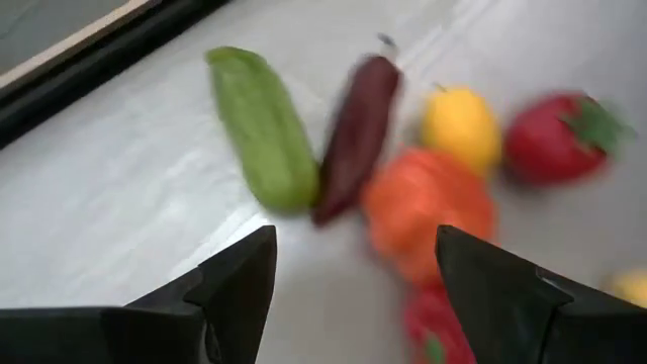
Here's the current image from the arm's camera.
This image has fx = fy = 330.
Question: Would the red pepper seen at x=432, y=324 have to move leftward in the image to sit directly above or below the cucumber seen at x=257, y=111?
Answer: yes

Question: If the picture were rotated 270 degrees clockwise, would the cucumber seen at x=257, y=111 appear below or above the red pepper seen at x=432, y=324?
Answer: below

